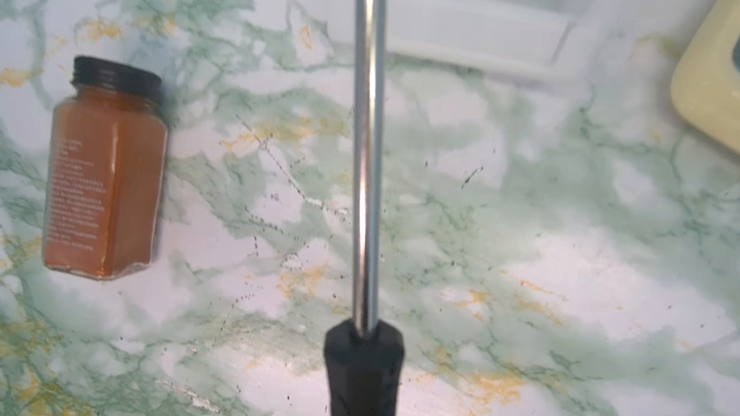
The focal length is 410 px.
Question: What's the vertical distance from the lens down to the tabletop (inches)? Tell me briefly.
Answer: The camera is at 9.2 inches.

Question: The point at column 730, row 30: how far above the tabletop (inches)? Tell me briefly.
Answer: It's 0.9 inches up.

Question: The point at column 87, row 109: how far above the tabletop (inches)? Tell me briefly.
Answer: It's 1.7 inches up.

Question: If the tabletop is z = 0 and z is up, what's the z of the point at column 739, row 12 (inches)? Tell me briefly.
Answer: It's 0.9 inches up.

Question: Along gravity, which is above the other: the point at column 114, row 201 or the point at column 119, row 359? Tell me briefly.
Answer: The point at column 114, row 201 is higher.

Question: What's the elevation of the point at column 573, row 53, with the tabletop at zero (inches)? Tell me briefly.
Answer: It's 1.5 inches up.

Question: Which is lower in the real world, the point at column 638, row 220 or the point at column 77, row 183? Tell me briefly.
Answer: The point at column 638, row 220 is lower.

